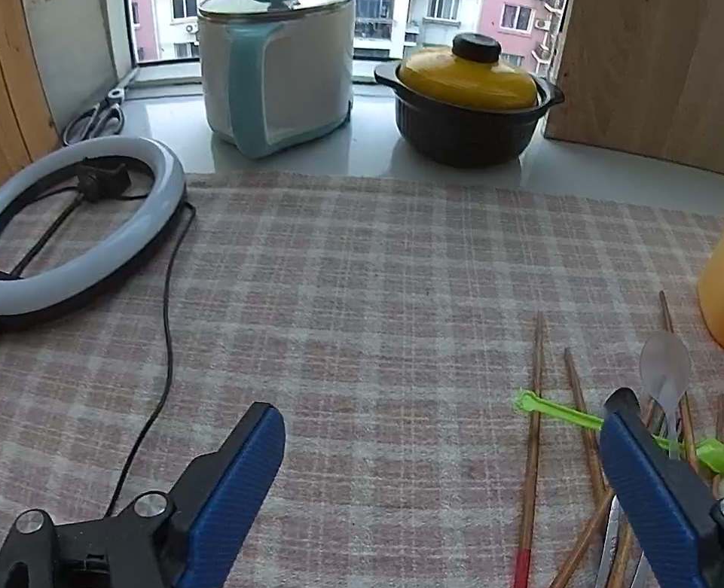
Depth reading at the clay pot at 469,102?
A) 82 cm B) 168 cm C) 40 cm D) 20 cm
C)

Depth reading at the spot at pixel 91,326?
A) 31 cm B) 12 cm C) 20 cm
A)

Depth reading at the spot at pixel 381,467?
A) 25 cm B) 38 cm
A)

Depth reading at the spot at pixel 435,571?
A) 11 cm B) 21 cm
B)

